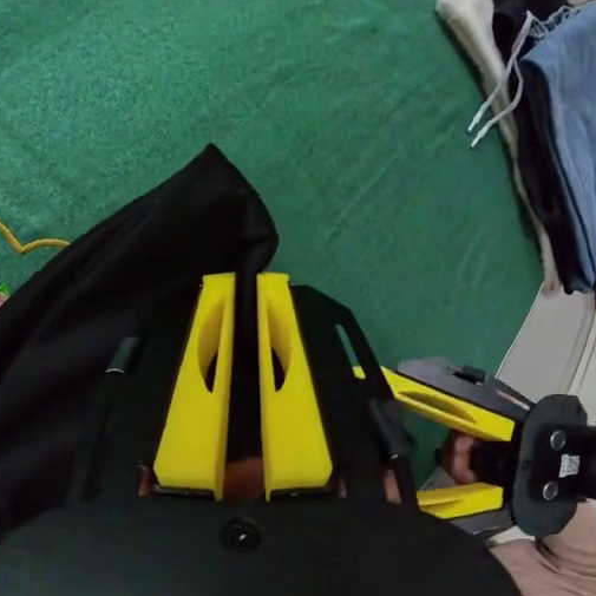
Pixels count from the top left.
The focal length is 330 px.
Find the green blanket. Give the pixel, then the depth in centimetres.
(129, 12), 15.6 cm
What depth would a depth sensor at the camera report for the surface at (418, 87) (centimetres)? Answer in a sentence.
Seen from the camera, the surface at (418, 87) lies at a depth of 28.6 cm.
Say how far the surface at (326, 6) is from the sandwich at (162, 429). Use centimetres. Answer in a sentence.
There isn't a sandwich in this view.
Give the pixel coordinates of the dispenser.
I can't spot any dispenser.
